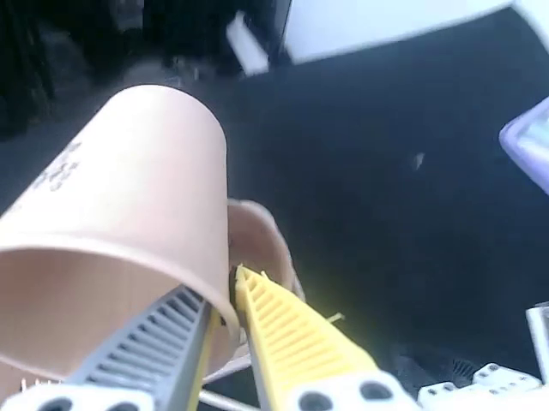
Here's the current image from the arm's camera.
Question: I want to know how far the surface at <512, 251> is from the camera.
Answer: About 403 mm.

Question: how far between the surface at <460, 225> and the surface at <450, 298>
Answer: The distance is about 80 mm.

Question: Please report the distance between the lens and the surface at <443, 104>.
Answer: Somewhere near 476 mm.

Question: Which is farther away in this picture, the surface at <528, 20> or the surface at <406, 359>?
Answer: Farther: the surface at <528, 20>

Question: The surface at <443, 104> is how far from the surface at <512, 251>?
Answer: 188 mm or so.

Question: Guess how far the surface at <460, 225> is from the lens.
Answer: Depth: 410 mm.

